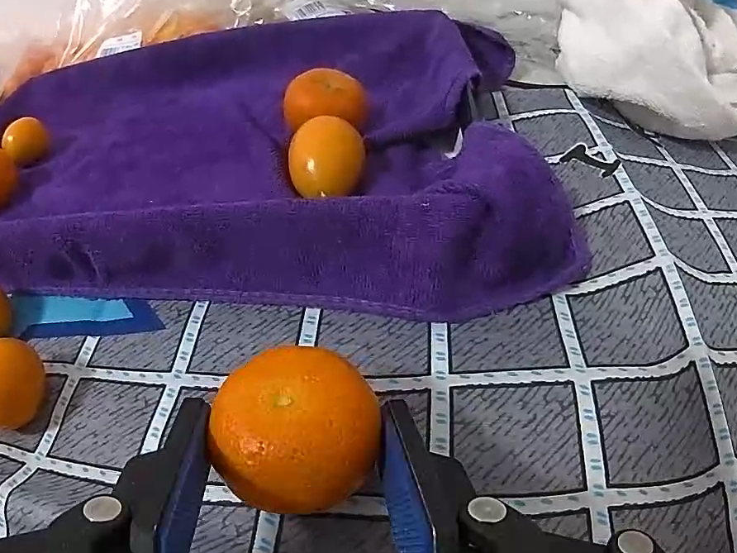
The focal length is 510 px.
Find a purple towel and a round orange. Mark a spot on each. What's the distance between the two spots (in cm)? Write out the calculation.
Purple towel: pixel (162, 193), depth ~ 24.1 cm
Round orange: pixel (295, 420), depth ~ 10.1 cm
Gap across the image ~ 9.7 cm
Depth gap = 24.1 - 10.1 = 14.0 cm
Total distance = sqrt(gap across the image**2 + depth gap**2) = sqrt(9.7**2 + 14.0**2) = 17.0 cm
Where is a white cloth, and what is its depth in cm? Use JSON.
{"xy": [644, 39], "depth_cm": 18.2}
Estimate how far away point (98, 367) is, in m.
0.177
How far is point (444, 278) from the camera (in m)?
0.153
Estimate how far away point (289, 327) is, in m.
0.171
